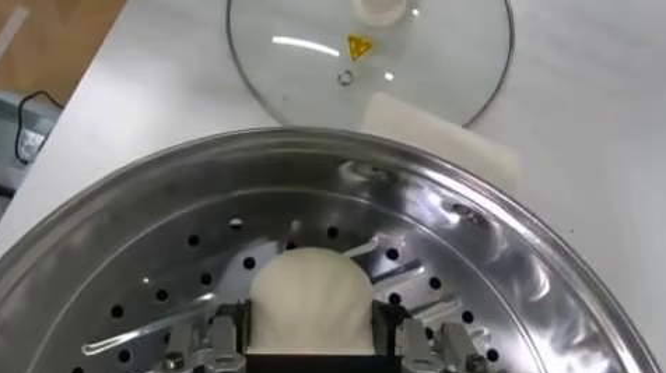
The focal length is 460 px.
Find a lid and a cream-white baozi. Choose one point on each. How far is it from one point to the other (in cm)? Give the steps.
Lid: pixel (297, 30), depth ≈ 44.5 cm
Cream-white baozi: pixel (314, 301), depth ≈ 23.0 cm
Gap in the image plane ≈ 21.8 cm
Depth gap = 44.5 − 23.0 = 21.5 cm
Straight-line distance = √(gap in the image plane² + depth gap²) = √(21.8² + 21.5²) = 30.6 cm
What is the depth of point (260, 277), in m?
0.24
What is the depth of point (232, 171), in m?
0.21
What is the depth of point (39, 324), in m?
0.22
